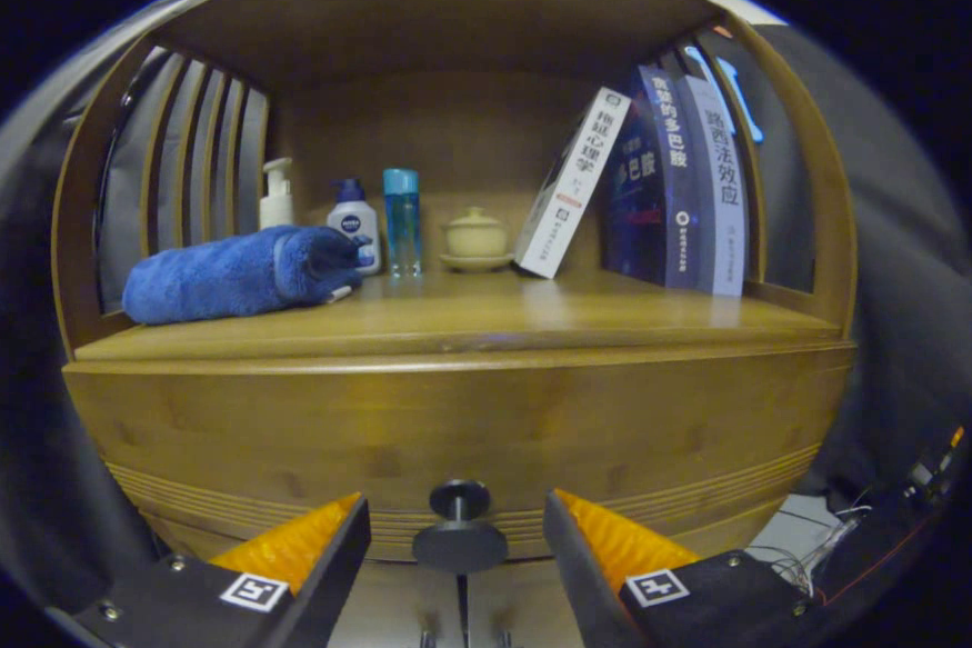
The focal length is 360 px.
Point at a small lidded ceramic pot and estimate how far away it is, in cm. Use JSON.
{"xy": [476, 239], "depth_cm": 36.1}
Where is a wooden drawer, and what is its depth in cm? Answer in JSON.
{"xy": [453, 437], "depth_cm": 14.5}
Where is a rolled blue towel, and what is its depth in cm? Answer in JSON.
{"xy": [237, 273], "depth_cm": 18.5}
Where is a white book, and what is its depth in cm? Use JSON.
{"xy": [573, 183], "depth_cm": 28.3}
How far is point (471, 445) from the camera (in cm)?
14.6
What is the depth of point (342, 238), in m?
0.276
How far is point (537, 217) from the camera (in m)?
0.344
